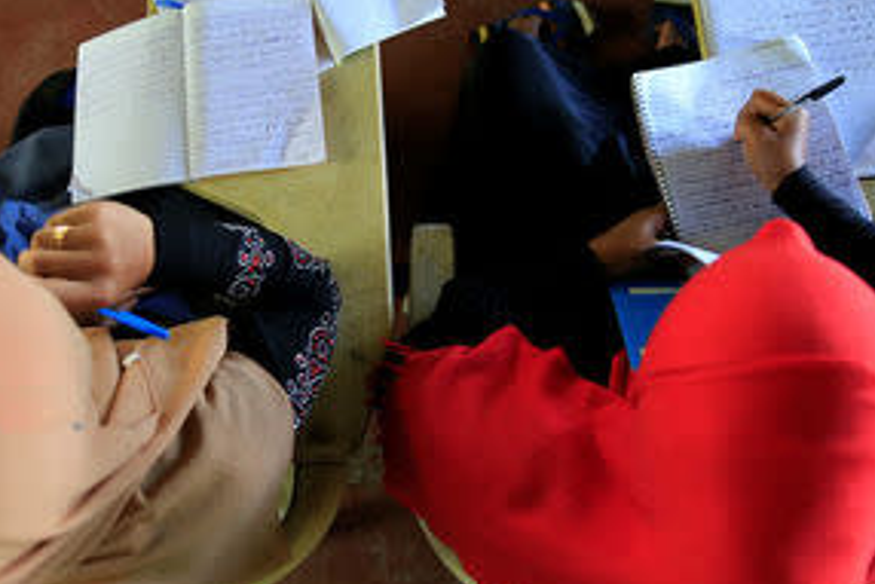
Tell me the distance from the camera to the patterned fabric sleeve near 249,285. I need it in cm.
92.2 cm
